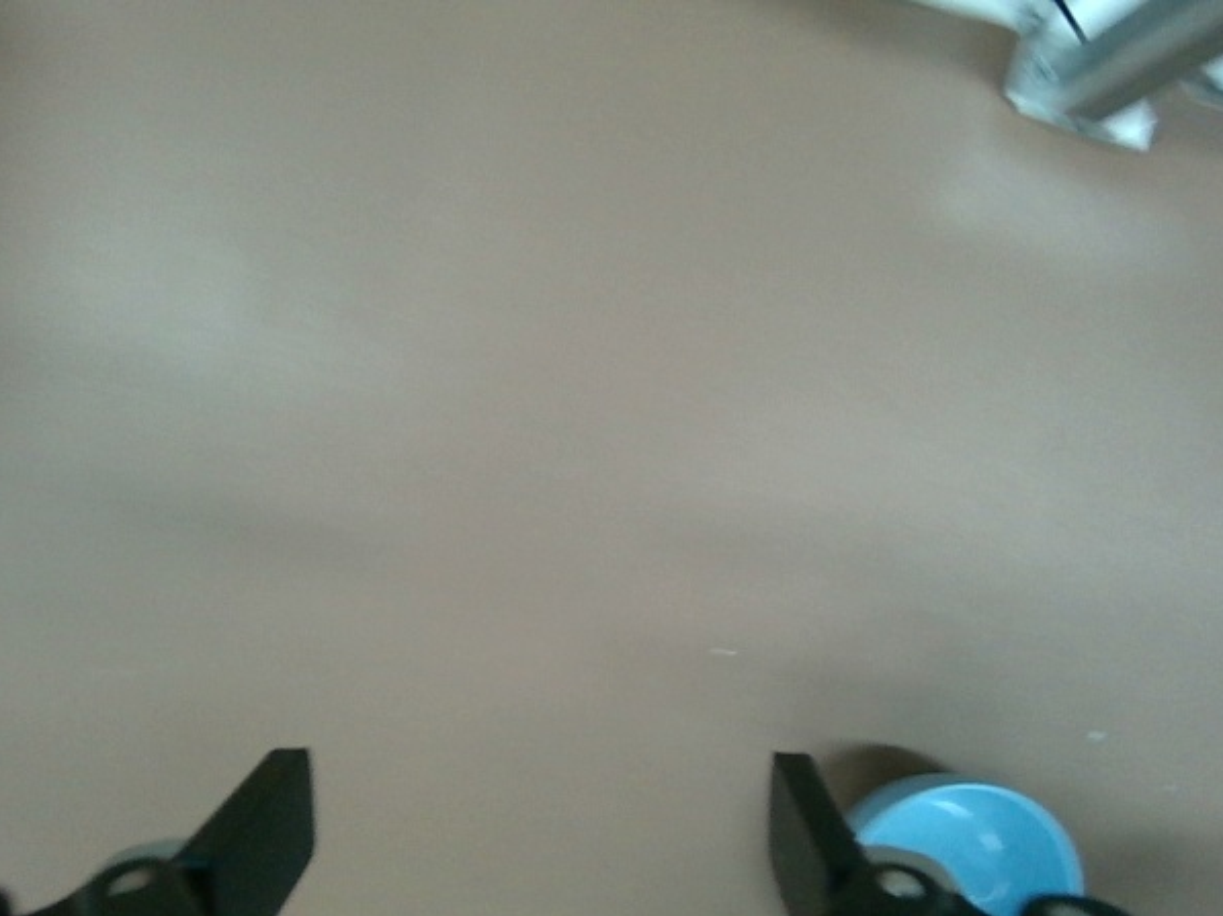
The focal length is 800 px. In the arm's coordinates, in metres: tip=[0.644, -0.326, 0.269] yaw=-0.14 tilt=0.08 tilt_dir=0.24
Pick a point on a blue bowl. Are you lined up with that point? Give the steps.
Blue bowl: at (1004, 849)
Going straight down, the gripper lands at: (537, 585)
Offset right in the picture: about 0.262 m
Offset up in the picture: about -0.158 m
Picture right, in the arm's axes = (cos(yaw), sin(yaw)) = (cos(-0.14), sin(-0.14)) = (0.990, -0.140)
Picture up, in the arm's axes = (-sin(yaw), cos(yaw)) = (0.140, 0.990)
Move = offset right * picture right + offset up * picture up = 0.262 * (0.990, -0.140) + (-0.158) * (0.140, 0.990) = (0.237, -0.193) m
Goal = tip + move = (0.644, -0.326) + (0.237, -0.193) = (0.881, -0.519) m
Distance to move = sqrt(0.237^2 + (-0.193)^2) = 0.306 m
Lined up (within 0.02 m)? 0.306 >= 0.02, so no
